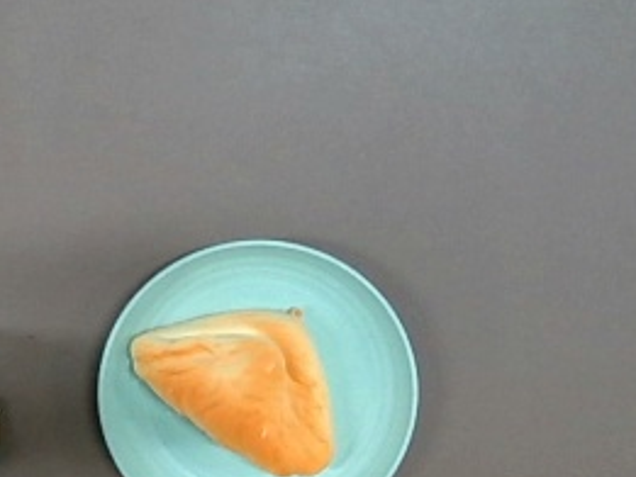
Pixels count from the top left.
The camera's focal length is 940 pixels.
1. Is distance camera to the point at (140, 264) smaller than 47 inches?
yes
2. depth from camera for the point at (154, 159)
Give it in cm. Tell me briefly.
The point at (154, 159) has a depth from the camera of 58.0 centimeters.
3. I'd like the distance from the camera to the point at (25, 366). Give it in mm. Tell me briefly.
The point at (25, 366) sits 589 millimeters from the camera.
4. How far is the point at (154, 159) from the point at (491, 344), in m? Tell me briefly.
Measured in 3D, the distance from the point at (154, 159) to the point at (491, 344) is 0.244 meters.
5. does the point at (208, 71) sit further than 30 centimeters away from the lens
yes
